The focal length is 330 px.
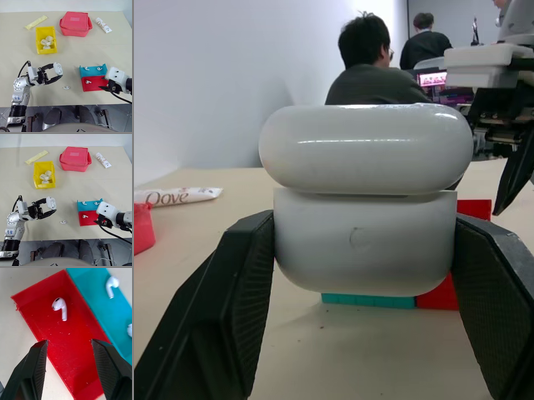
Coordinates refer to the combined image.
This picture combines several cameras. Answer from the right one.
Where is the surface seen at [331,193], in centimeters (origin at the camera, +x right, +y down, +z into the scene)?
(-0.1, -0.2, 8.6)

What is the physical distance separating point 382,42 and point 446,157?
1.221 meters

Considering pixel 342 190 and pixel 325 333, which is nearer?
pixel 342 190

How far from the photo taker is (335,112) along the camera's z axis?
8.5 cm

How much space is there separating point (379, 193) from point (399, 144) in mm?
14

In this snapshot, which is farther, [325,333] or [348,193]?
[325,333]

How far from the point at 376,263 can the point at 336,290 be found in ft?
0.050

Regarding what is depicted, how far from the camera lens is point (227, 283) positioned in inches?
2.52

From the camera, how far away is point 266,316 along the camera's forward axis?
0.081 meters

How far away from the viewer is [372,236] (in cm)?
8.5

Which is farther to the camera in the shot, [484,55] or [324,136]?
[484,55]

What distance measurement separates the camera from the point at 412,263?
0.280ft

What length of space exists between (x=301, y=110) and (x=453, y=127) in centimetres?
4.0

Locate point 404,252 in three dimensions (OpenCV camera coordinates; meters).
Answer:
(0.019, 0.014, 0.085)

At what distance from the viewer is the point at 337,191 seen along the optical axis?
8.5cm

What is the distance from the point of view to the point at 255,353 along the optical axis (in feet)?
0.240

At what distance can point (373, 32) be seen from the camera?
44.47 inches

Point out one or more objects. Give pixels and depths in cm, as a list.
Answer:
- case (366, 208): 8.5 cm
